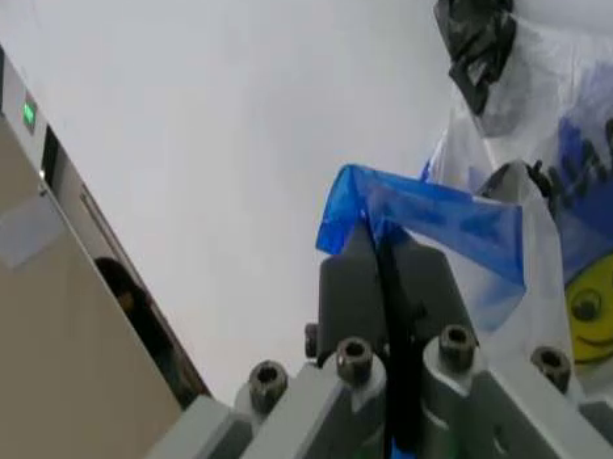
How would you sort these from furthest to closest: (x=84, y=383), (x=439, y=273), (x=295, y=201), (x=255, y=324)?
1. (x=84, y=383)
2. (x=255, y=324)
3. (x=295, y=201)
4. (x=439, y=273)

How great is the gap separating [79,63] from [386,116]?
61.6 centimetres

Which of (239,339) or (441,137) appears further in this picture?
(239,339)

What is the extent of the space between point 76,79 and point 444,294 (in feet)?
2.913

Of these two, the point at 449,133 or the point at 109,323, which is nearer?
the point at 449,133

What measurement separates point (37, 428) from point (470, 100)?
200.6 cm

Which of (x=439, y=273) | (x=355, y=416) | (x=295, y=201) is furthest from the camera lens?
(x=295, y=201)

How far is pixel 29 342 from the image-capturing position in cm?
187.6

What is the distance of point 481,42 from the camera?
14.21 inches

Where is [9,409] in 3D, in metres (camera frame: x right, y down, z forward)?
(-1.183, 0.541, 1.743)

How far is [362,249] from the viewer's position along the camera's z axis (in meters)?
0.121

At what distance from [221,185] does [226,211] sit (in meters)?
0.034

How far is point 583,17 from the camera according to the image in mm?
336

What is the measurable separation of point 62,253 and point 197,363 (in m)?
1.552

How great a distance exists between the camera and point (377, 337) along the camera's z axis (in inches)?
3.64

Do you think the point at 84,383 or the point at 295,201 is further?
the point at 84,383

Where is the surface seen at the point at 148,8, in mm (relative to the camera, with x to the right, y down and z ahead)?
(-233, -247, 645)

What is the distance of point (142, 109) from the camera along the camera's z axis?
733 millimetres

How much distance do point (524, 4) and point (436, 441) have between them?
0.365 m

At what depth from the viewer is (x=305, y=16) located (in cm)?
49.5

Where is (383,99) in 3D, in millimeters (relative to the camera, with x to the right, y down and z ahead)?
(87, -109, 471)

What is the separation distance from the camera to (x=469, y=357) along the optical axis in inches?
3.32

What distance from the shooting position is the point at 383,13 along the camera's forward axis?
1.444 feet
